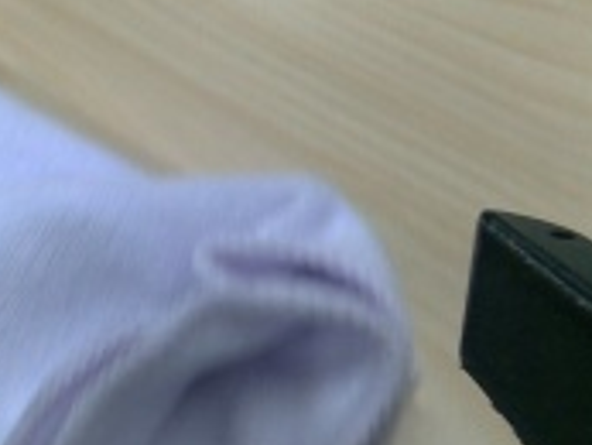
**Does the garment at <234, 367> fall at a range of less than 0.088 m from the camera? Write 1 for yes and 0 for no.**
0

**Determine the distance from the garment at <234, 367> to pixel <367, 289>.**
Best guess: 0.036 m.

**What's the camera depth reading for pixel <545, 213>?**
0.202 m.

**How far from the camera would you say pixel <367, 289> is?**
About 0.179 m from the camera.

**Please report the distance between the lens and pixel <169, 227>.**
The camera is 0.181 m from pixel <169, 227>.

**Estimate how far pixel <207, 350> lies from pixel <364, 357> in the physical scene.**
They're about 0.035 m apart.

